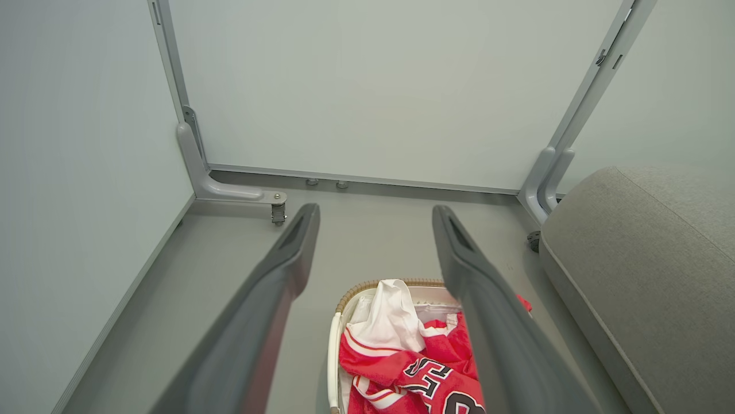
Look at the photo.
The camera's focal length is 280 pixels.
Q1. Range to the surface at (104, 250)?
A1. 0.388m

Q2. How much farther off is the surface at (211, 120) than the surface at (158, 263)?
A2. 0.093m

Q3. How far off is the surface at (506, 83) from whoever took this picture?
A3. 0.686m

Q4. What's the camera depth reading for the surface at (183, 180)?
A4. 0.609m

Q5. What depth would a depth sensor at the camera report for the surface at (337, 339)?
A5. 0.396m

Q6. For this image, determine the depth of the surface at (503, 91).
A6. 0.698m

